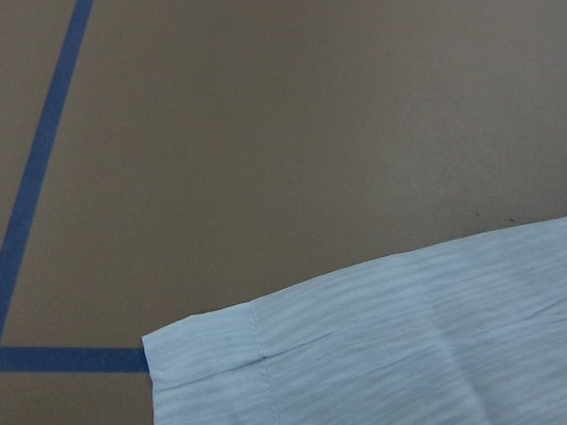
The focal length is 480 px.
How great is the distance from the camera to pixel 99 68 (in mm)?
275

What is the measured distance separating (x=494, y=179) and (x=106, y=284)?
22.4 cm

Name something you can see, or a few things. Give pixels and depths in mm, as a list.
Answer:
- cuff (261, 367): 207 mm

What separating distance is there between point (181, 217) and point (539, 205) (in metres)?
0.208

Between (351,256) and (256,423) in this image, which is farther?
(351,256)

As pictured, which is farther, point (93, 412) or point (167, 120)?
point (167, 120)

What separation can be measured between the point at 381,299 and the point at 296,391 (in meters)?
0.061

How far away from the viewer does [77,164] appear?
241 mm

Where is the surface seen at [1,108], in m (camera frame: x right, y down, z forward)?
(-0.149, -0.055, 0.250)

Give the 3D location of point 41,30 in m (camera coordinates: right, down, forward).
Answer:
(-0.144, -0.109, 0.282)

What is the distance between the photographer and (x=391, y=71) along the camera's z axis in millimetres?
318

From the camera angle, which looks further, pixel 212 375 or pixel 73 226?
pixel 73 226

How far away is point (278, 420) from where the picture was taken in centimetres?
19.7

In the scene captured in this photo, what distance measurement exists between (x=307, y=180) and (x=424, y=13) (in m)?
0.188

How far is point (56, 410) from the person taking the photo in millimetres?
185

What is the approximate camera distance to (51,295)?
0.206m

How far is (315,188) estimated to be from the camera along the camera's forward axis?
0.259m

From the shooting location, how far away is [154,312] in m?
0.211
